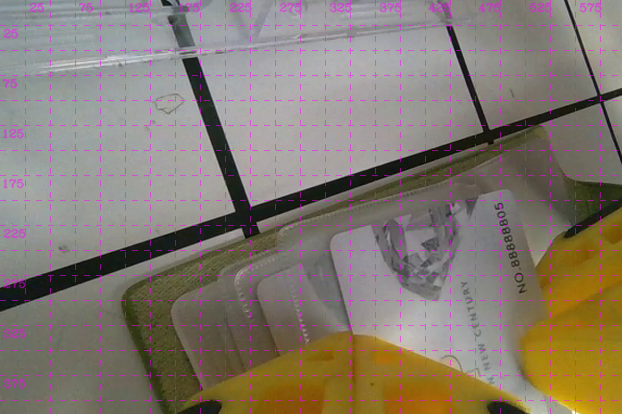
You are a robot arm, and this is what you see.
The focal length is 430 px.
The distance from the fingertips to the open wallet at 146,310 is 43 mm.
